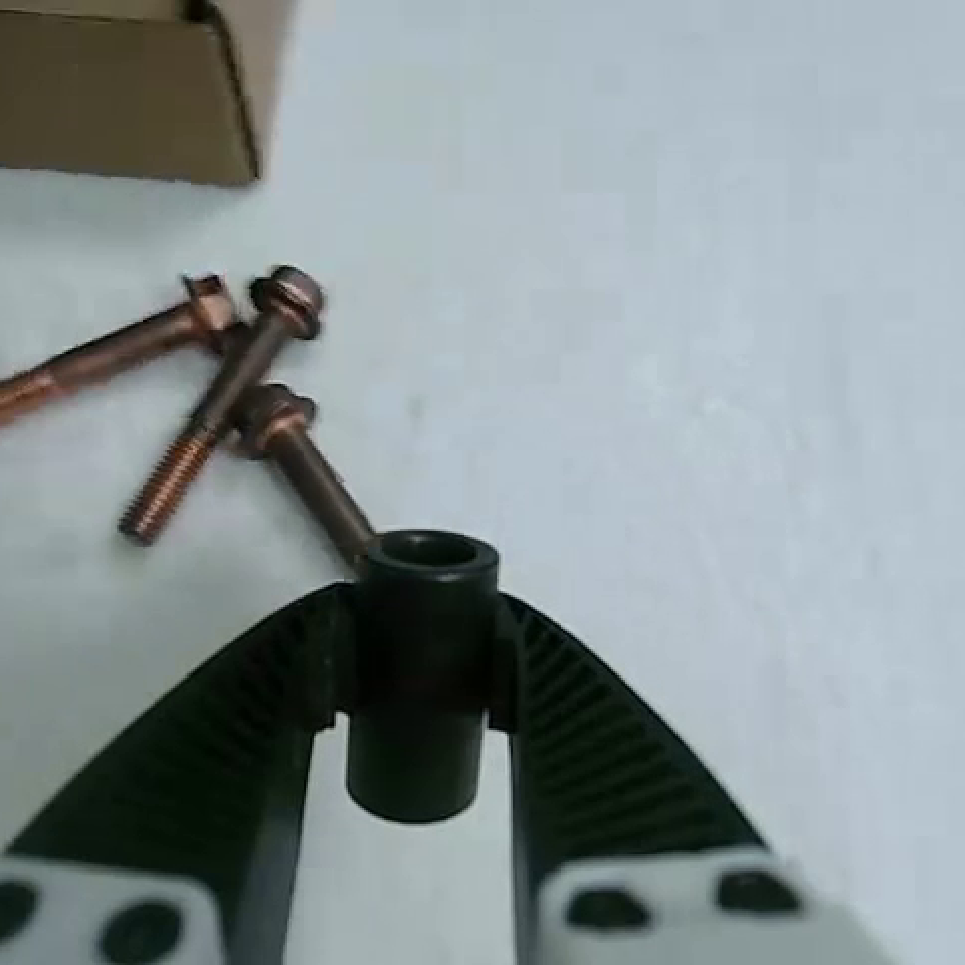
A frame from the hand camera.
[INFO] the black sleeve depth (from camera): 12.6 centimeters.
[INFO] the black sleeve real-world length: 4.3 centimeters.
[INFO] breadth of the black sleeve: 2.0 centimeters.
